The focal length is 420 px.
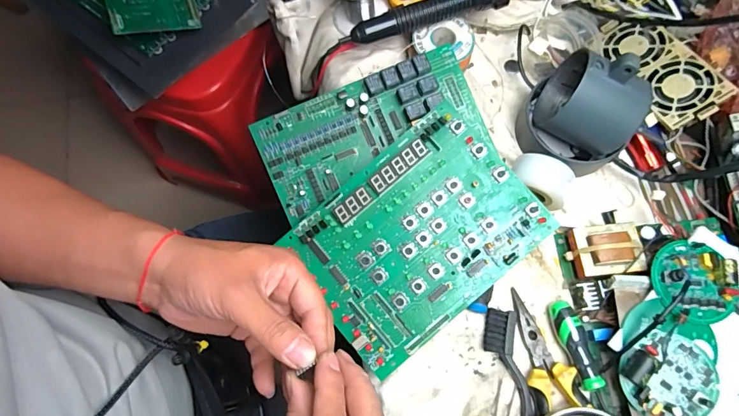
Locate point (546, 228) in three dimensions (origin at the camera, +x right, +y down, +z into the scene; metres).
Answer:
(0.163, 0.019, 0.389)

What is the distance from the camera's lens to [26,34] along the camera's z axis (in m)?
1.235

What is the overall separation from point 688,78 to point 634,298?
228 mm

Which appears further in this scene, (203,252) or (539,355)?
(539,355)

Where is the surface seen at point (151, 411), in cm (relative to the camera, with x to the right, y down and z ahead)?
(-17.1, 16.0, 33.3)

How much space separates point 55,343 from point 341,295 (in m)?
0.216

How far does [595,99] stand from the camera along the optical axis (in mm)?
382

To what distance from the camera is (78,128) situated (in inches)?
47.49

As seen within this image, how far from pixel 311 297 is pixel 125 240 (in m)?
0.135

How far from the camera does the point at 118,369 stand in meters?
0.323

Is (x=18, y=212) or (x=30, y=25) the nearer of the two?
(x=18, y=212)

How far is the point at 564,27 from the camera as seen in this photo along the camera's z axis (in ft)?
1.608

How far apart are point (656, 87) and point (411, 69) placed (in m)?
0.250

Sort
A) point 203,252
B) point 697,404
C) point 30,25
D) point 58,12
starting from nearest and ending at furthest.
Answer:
point 203,252
point 697,404
point 58,12
point 30,25

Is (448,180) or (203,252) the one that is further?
(448,180)

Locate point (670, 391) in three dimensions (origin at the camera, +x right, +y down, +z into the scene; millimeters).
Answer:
(248, 151, 349)

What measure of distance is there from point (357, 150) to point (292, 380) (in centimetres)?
24.2

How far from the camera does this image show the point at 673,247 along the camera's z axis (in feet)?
1.241

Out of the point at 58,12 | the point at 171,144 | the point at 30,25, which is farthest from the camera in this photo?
the point at 30,25

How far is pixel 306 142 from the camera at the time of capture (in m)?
0.437

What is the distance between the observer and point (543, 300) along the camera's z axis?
416mm

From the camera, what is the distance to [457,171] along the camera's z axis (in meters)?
0.400

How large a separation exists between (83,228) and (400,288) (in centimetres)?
25.7
